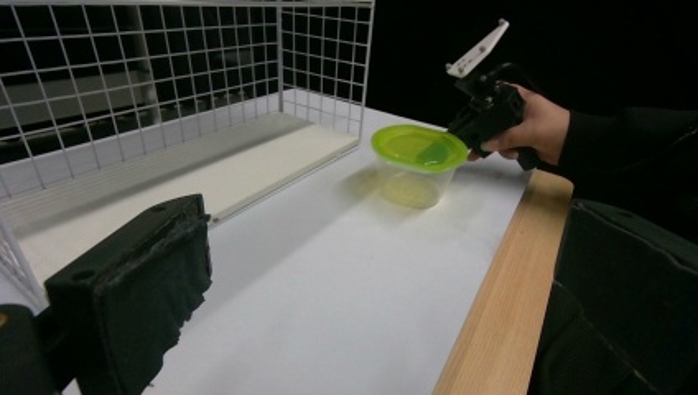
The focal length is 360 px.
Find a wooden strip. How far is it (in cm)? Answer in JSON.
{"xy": [494, 278], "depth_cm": 34.1}
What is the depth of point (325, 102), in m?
0.700
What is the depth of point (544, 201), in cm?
47.5
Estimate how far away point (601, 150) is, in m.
0.388
